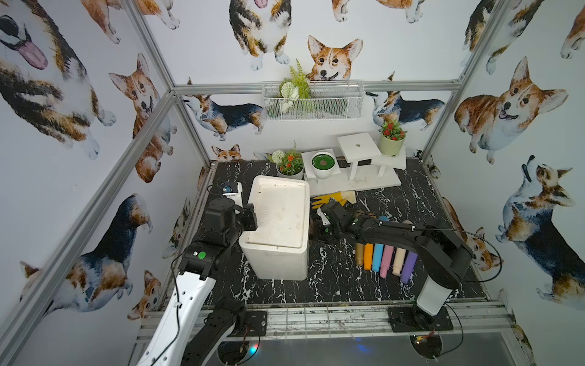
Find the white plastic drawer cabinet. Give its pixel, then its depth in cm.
(278, 249), 64.8 cm
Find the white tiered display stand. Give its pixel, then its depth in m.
(368, 169), 1.165 m
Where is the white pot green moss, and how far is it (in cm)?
(323, 163), 91.4 cm
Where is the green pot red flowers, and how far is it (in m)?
(391, 137), 0.975 m
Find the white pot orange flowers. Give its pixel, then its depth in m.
(289, 163), 0.981 m
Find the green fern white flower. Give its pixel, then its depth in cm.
(297, 87), 82.6 cm
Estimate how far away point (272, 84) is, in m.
0.936
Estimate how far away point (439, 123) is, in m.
1.087
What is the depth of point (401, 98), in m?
1.018
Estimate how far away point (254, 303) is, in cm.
79.6
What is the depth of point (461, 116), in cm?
98.8
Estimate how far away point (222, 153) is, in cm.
124.0
